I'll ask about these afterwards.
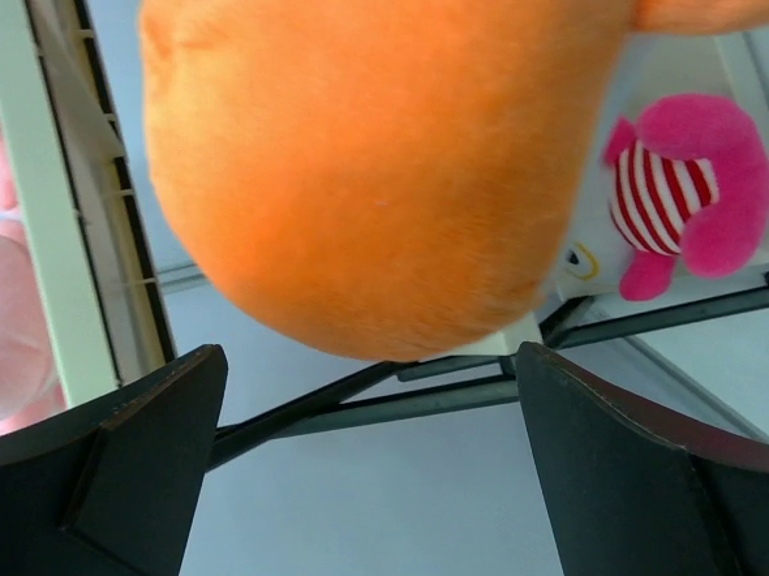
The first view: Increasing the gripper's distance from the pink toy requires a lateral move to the left.
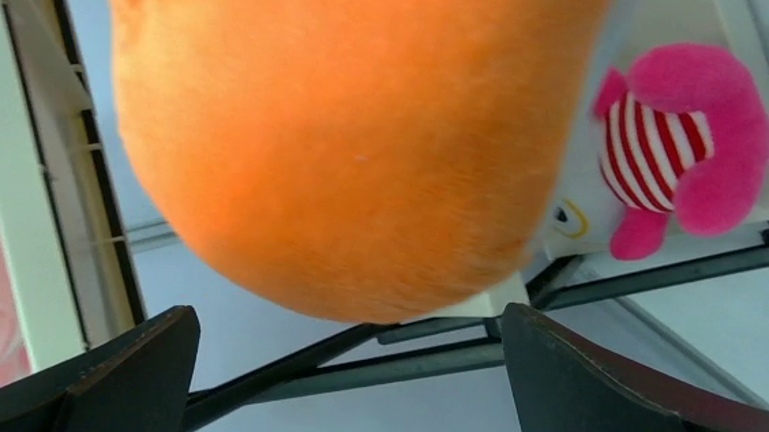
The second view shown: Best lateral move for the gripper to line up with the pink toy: right.
